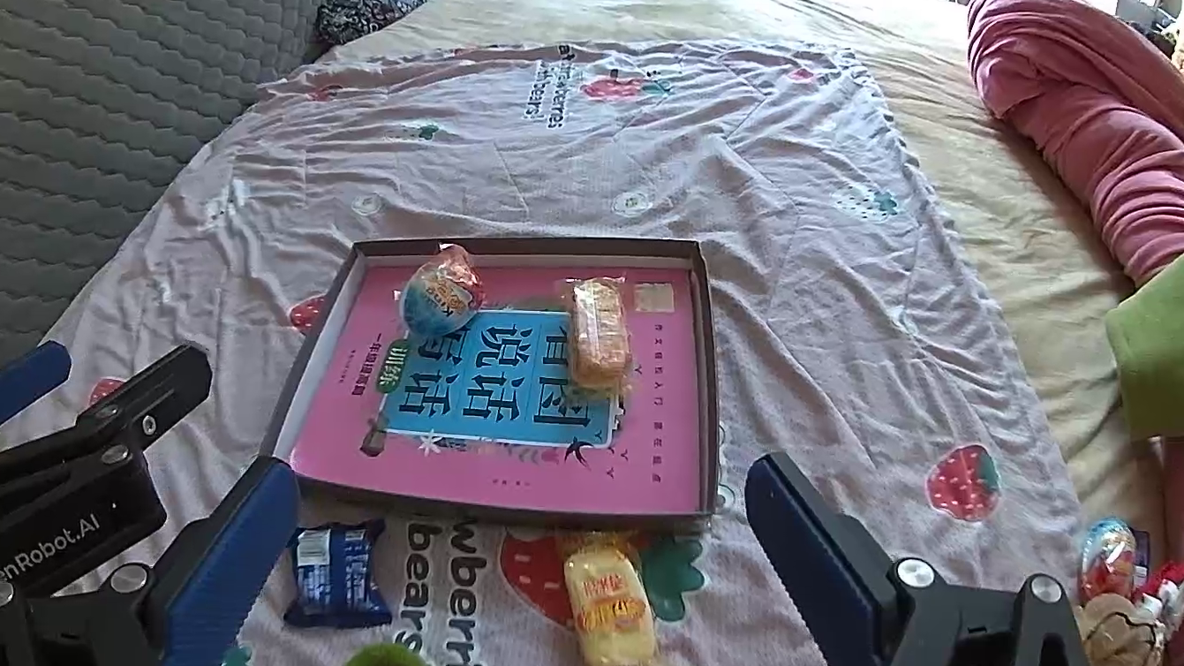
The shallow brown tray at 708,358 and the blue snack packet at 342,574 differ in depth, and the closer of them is the blue snack packet.
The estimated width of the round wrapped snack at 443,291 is three inches.
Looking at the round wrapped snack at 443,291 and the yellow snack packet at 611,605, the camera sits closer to the yellow snack packet.
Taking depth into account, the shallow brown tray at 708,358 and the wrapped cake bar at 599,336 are three inches apart.
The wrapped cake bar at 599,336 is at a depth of fifteen inches.
